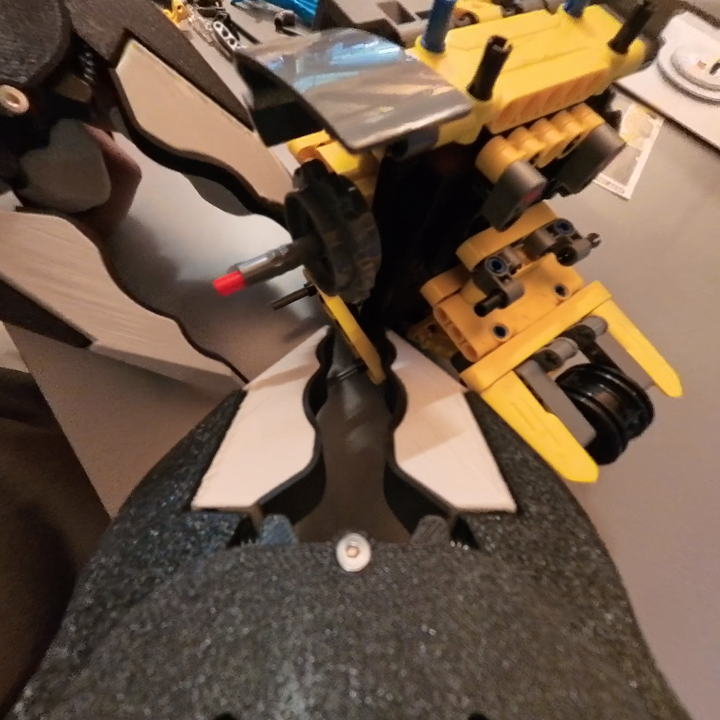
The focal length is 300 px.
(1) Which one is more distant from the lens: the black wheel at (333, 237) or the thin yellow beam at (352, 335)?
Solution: thin yellow beam
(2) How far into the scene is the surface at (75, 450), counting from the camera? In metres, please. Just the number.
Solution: 0.140
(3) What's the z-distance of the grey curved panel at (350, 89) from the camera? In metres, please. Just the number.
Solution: 0.051
